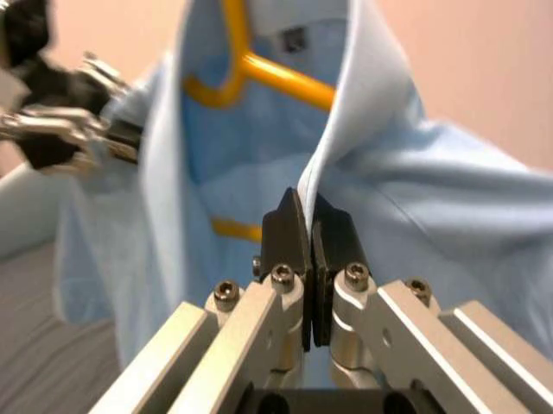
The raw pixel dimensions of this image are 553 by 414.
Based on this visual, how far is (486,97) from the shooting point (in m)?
0.515

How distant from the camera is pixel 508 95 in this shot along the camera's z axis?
499 mm

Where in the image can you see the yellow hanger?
[259,72]

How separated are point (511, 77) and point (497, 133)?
74mm

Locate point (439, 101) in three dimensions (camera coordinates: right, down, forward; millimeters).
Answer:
(328, -158, 554)

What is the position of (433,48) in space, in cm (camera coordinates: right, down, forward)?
(30.6, -22.8, 53.6)

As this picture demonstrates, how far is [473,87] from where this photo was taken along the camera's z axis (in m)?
0.520

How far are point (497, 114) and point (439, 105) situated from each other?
0.096 m

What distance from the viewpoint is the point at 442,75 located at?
541mm

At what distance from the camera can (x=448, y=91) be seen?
543 millimetres

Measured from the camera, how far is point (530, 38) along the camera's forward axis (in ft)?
1.531

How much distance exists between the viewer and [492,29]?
487 mm

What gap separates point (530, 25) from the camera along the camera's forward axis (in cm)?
46.2
